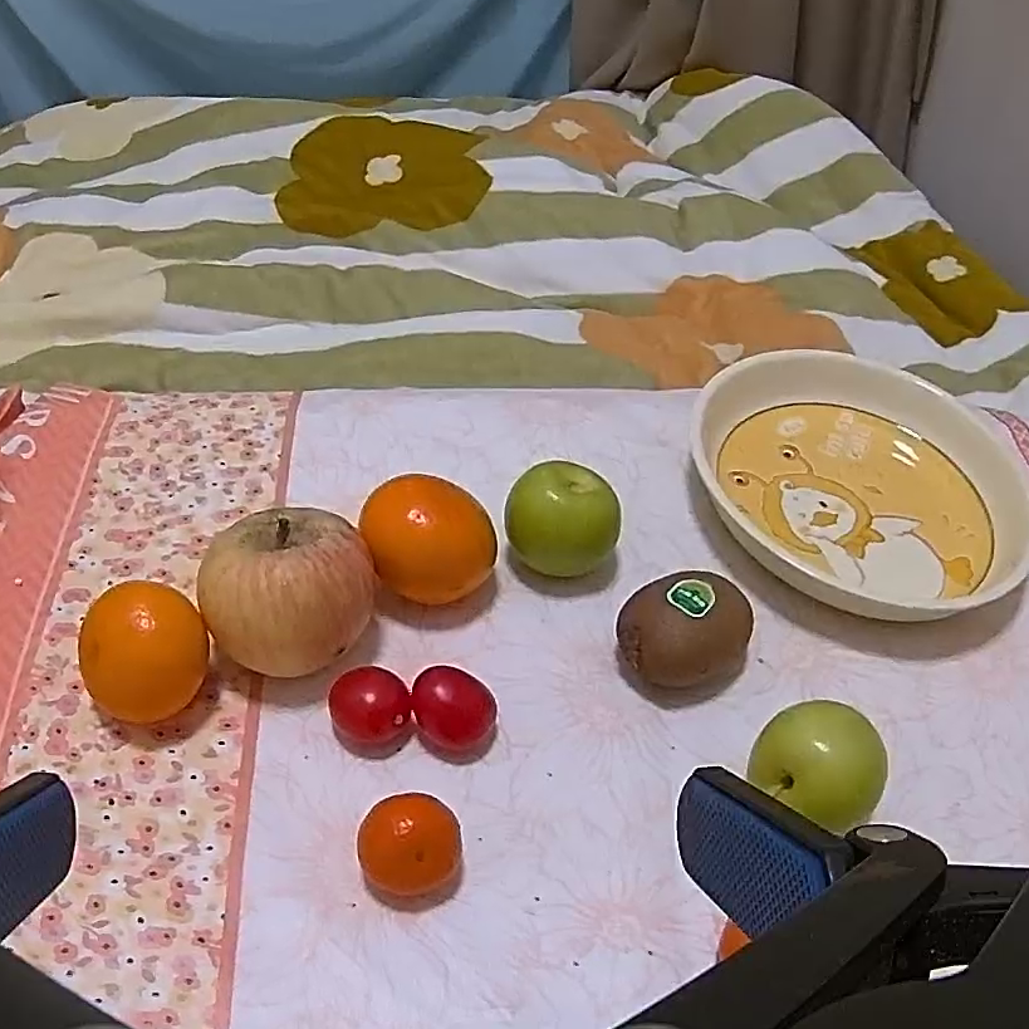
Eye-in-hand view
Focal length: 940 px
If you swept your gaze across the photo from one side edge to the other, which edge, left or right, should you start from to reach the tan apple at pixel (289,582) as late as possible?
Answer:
right
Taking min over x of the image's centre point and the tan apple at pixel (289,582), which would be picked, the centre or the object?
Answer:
the object
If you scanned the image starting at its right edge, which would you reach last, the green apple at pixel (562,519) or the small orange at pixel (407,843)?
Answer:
the small orange
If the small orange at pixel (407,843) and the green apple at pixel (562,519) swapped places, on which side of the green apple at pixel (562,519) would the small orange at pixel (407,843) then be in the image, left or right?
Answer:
right
